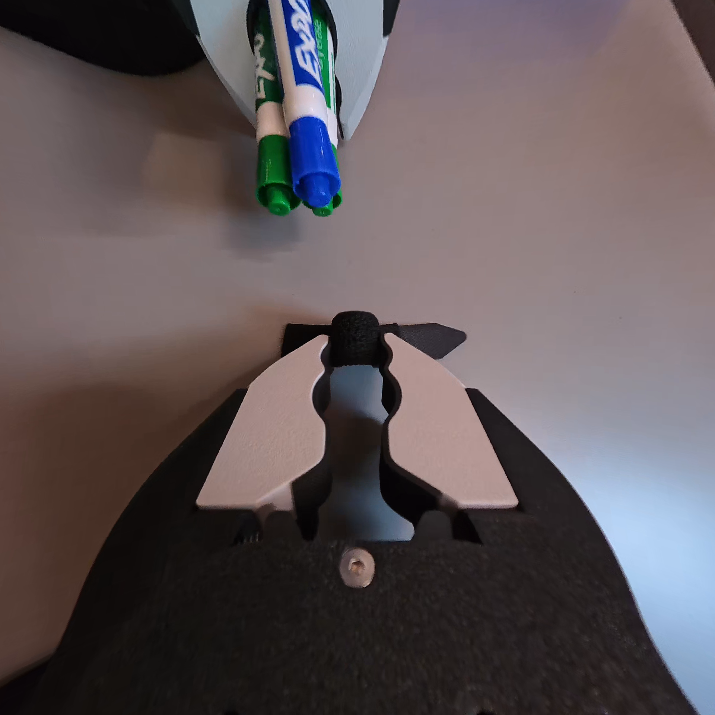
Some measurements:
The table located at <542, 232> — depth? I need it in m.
approx. 0.191 m
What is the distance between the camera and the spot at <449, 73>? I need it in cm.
approx. 21.7 cm
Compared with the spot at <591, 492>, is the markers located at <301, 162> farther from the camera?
nope
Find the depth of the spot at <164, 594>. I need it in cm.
approx. 4.7 cm
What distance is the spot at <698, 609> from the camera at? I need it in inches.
approx. 5.6 in
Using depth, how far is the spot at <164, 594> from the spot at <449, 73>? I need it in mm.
approx. 312 mm
